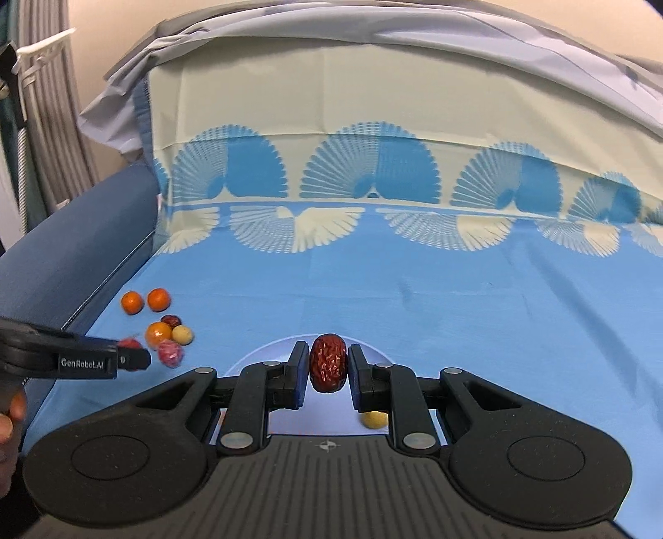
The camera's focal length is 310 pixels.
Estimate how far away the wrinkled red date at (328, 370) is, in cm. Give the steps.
Actual span ≈ 2.7 cm
Edges: (328, 333), (328, 393)
Span in the image = 393 - 333 = 60 px
Depth = focal length × actual span / span in the image = 310 × 2.7 / 60 = 13.9 cm
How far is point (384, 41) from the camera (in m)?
0.454
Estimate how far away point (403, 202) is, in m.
0.599
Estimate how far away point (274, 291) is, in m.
0.452
